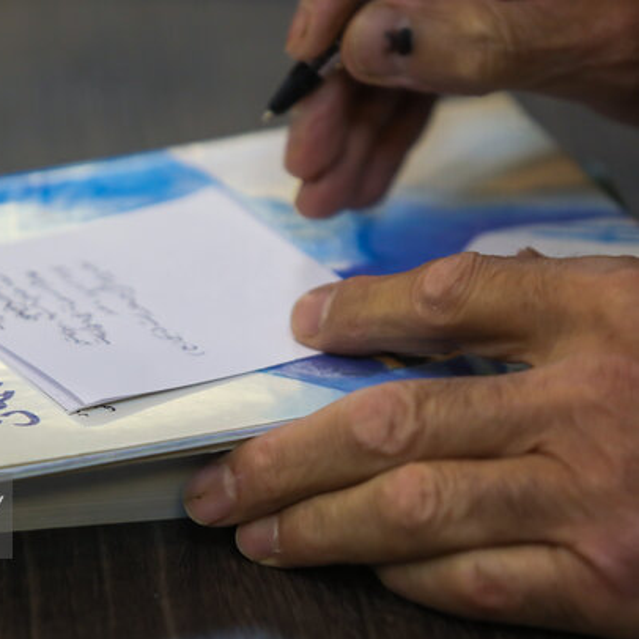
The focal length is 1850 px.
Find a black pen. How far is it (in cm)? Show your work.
Position in the image: (302, 82)
Edges: (263, 118), (340, 48)
Span in the image = sqrt((340 - 263)^2 + (118 - 48)^2) = 104 px
Actual span ≈ 3.0 cm
Distance = focal length * actual span / span in the image = 1850 * 3.0 / 104 = 53.4 cm
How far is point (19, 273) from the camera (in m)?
0.489
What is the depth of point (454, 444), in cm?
41.3
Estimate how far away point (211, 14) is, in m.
0.696
